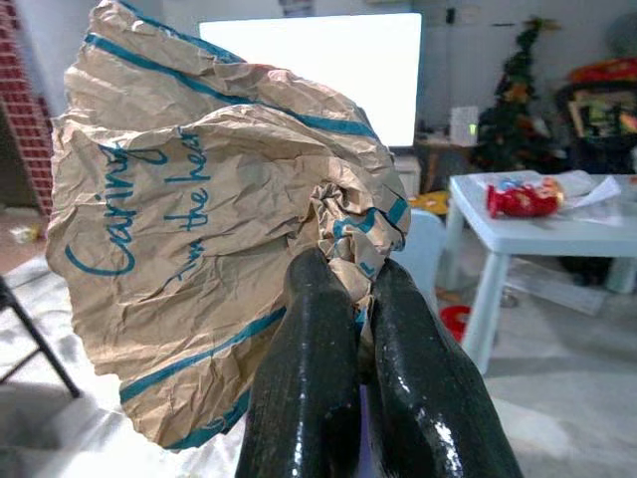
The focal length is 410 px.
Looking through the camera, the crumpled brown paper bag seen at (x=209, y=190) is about 0.122 metres away.
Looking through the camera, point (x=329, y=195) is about 0.109 metres away.
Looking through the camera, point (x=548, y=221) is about 1.012 metres away.
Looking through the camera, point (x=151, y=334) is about 0.115 metres away.
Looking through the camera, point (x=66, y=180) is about 0.122 metres away.
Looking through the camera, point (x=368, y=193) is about 0.104 metres away.
